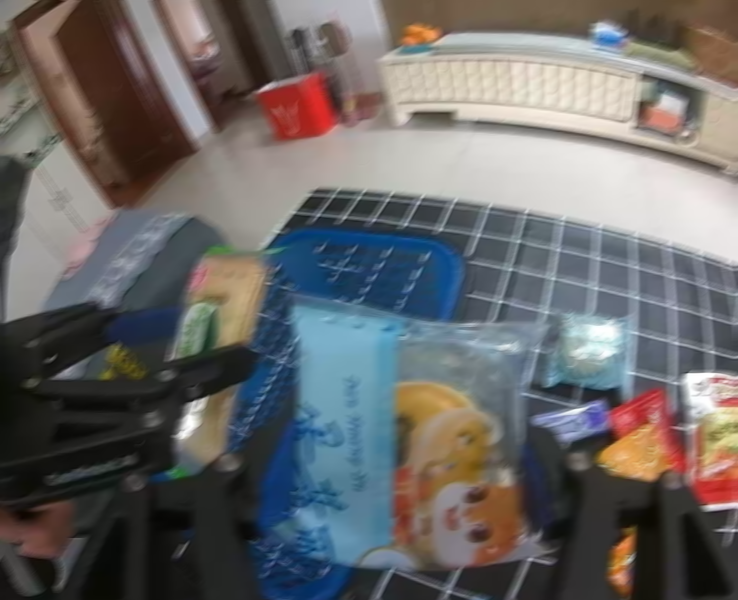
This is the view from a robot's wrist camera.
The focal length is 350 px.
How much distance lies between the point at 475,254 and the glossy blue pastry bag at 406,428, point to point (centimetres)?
Roughly 34.2 centimetres

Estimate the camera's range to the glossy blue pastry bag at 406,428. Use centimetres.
Roughly 8.9 centimetres

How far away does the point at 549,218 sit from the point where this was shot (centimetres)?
Roughly 39.9 centimetres

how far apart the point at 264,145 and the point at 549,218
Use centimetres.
Roughly 204.6 centimetres

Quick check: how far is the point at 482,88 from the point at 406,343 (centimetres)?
Roughly 155.8 centimetres

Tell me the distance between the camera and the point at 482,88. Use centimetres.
Roughly 124.9 centimetres

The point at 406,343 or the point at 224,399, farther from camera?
The point at 224,399

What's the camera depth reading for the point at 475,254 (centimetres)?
Roughly 39.8 centimetres

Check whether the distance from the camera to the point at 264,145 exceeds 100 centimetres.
Yes

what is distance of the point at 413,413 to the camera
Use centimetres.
Roughly 9.0 centimetres

